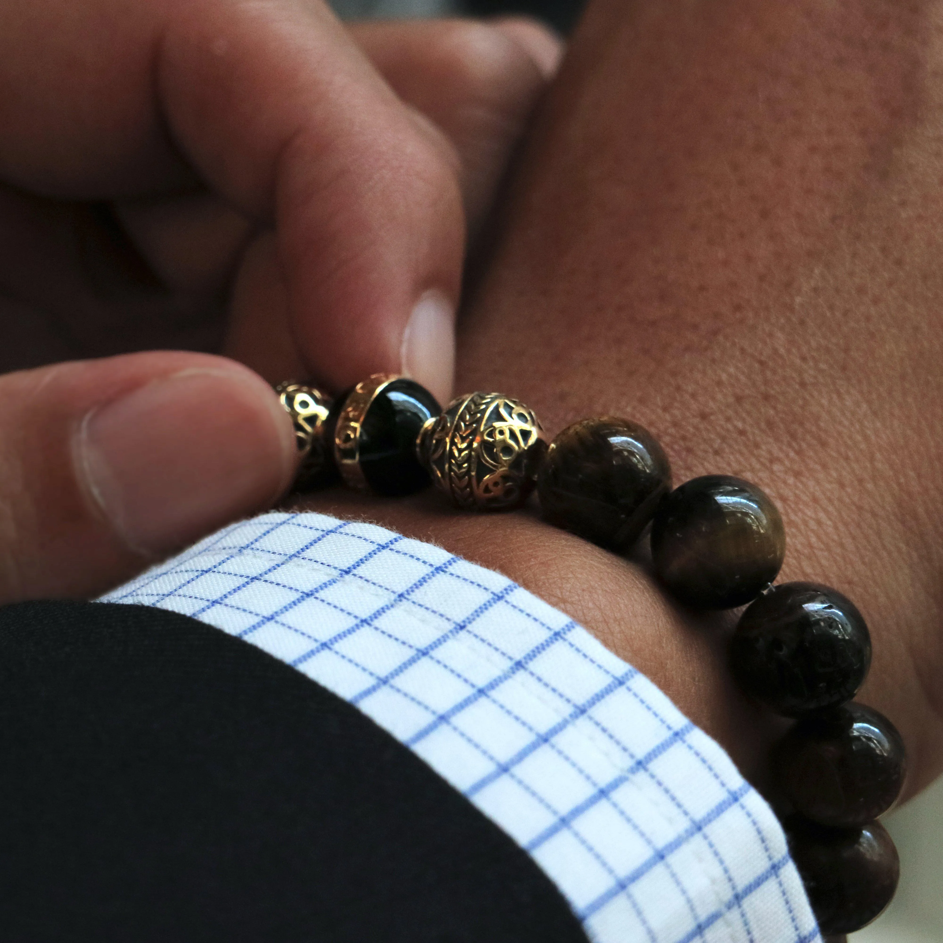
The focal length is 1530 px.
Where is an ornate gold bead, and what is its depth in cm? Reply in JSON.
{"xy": [484, 452], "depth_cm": 14.1}
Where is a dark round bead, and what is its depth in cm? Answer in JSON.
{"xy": [717, 542], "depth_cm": 13.2}
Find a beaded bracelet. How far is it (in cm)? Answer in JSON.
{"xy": [691, 568], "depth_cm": 13.4}
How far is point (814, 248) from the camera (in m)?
0.156
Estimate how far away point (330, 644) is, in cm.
11.6
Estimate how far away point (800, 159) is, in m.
0.160
